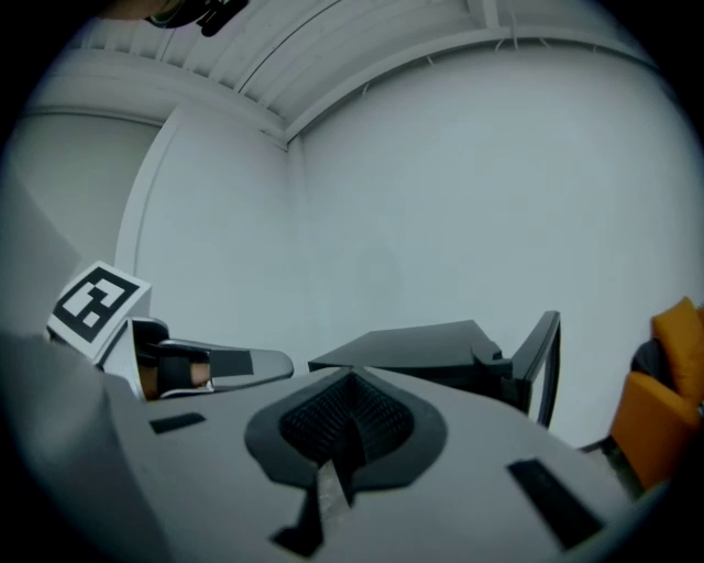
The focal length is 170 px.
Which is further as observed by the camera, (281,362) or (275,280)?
(275,280)

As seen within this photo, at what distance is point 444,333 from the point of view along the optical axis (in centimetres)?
40.0

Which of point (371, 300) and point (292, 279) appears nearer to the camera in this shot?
point (371, 300)

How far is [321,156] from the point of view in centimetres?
110.3

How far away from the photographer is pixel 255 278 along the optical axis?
876 mm

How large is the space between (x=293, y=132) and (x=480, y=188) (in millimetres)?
1572

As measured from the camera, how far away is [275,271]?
3.261 ft

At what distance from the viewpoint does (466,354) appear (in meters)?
0.236

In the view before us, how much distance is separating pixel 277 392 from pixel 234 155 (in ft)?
4.677

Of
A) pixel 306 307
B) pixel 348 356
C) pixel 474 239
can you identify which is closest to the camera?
pixel 348 356

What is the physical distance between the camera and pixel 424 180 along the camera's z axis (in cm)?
75.0

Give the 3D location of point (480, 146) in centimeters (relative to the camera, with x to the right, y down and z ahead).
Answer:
(65.2, -69.3, 58.7)

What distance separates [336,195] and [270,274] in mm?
661

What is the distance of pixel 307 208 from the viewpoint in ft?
3.725

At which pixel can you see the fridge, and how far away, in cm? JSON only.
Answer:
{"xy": [429, 346], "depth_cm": 32.9}

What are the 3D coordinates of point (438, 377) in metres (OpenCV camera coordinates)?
(0.133, 0.151, 0.223)

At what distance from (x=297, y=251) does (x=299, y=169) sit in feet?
2.300

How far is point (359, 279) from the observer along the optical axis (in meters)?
0.929
